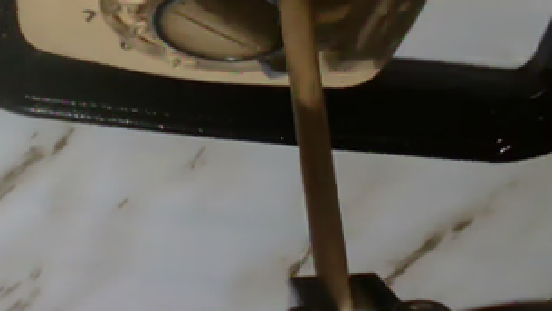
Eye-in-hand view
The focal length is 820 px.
The surface at 219,105 lies at a distance from the surface at 228,282 of about 0.124 metres.
The surface at 395,199 lies at a distance from the surface at 424,40 of about 0.092 metres.
The surface at 67,136 lies at a distance from the surface at 96,170 of about 0.024 metres.
For the surface at 228,282 versus the surface at 96,170, the deeper object is the surface at 228,282.
